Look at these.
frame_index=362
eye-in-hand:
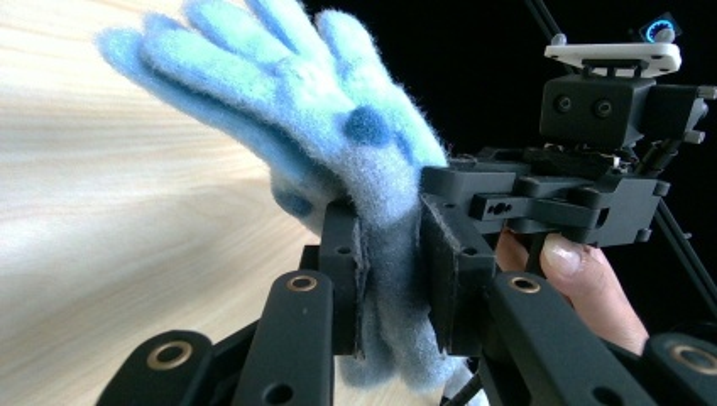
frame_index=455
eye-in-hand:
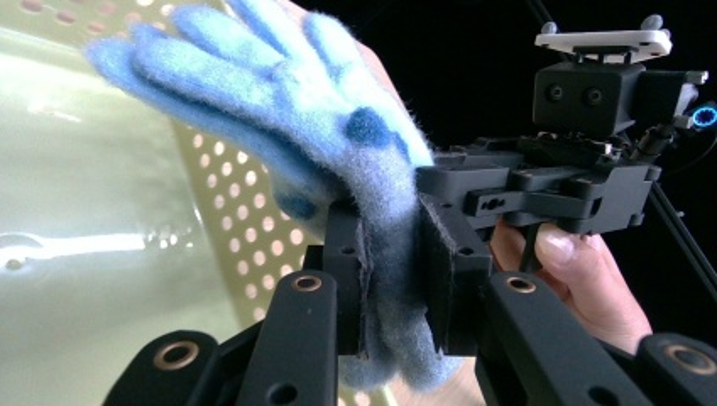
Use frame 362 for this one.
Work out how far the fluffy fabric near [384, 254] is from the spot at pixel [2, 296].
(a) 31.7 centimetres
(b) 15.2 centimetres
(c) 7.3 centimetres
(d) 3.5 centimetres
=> (b) 15.2 centimetres
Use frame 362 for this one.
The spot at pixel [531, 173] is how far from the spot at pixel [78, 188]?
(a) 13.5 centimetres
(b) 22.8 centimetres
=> (b) 22.8 centimetres
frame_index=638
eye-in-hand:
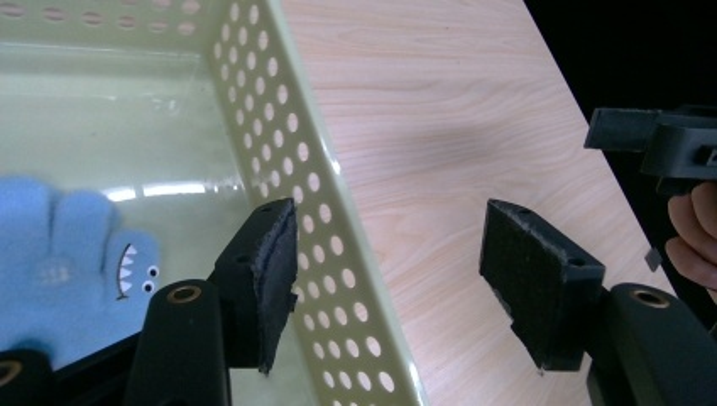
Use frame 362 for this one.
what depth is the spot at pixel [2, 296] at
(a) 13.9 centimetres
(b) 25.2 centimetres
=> (a) 13.9 centimetres
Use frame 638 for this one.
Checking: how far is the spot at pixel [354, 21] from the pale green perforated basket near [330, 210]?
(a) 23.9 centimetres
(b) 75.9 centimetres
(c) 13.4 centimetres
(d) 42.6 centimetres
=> (a) 23.9 centimetres
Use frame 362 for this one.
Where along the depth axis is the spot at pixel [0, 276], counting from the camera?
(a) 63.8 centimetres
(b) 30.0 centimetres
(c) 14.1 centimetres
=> (c) 14.1 centimetres
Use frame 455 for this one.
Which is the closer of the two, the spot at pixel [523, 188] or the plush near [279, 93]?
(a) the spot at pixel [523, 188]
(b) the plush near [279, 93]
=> (b) the plush near [279, 93]
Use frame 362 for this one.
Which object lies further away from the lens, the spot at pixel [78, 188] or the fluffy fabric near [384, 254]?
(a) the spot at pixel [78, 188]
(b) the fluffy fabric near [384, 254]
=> (a) the spot at pixel [78, 188]
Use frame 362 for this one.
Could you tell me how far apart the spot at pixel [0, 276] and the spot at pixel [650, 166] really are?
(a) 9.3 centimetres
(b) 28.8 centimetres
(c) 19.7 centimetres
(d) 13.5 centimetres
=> (b) 28.8 centimetres
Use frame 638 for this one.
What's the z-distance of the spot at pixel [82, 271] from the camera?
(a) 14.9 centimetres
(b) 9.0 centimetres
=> (a) 14.9 centimetres
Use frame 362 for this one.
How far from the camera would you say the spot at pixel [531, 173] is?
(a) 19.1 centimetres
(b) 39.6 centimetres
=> (a) 19.1 centimetres
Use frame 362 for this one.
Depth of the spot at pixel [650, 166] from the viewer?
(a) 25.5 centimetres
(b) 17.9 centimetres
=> (b) 17.9 centimetres
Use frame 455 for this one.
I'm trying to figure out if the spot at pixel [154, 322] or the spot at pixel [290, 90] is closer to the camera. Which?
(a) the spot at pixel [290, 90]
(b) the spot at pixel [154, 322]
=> (a) the spot at pixel [290, 90]
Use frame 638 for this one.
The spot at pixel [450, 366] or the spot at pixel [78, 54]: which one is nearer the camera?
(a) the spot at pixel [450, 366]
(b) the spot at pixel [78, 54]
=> (b) the spot at pixel [78, 54]
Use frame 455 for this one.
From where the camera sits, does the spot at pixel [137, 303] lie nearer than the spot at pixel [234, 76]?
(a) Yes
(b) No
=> (b) No
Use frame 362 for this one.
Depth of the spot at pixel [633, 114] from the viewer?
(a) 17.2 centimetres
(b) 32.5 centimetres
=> (a) 17.2 centimetres
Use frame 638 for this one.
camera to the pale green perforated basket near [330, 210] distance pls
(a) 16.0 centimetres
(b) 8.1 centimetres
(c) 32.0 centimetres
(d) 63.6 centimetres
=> (a) 16.0 centimetres
